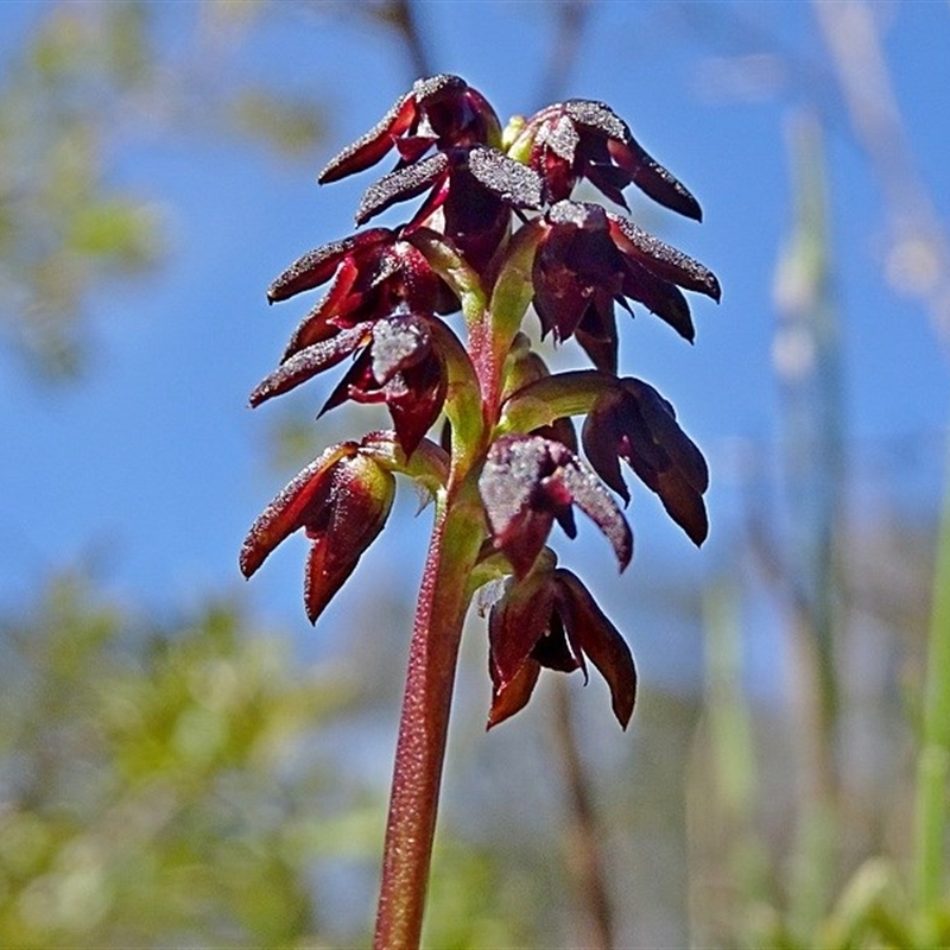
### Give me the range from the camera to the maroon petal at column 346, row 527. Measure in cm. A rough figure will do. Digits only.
7

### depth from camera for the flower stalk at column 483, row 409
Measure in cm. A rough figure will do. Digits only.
7

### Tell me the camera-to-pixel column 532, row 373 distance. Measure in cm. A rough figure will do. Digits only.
7

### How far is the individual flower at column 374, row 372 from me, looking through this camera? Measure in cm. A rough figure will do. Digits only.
7

